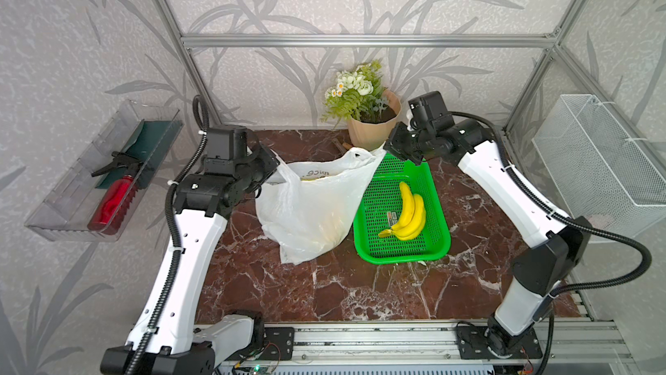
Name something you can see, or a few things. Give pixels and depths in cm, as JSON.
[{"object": "red black brush tool", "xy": [111, 208], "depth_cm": 59.8}, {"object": "dark green flat board", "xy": [150, 139], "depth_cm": 77.8}, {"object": "green plant with white flowers", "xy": [358, 92], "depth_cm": 92.6}]
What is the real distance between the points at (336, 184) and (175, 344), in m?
0.484
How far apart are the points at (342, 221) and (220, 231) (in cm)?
43.6
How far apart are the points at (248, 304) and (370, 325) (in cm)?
33.2
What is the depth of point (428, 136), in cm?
62.3
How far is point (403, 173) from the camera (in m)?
1.070
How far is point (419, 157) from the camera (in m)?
0.723
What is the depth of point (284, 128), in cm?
125.1
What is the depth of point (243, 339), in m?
0.611
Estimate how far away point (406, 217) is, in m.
0.880
